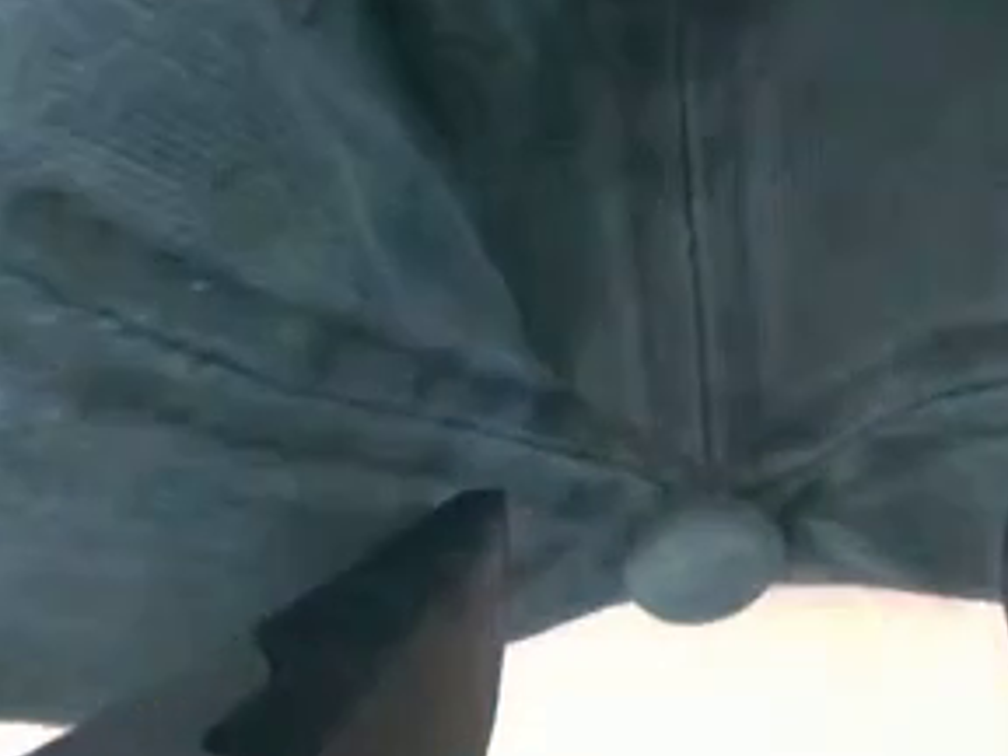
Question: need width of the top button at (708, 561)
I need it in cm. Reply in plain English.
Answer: The real width of the top button at (708, 561) is roughly 1.6 cm.

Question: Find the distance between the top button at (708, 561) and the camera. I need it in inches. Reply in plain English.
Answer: The distance between the lens and the top button at (708, 561) is 4.6 in.

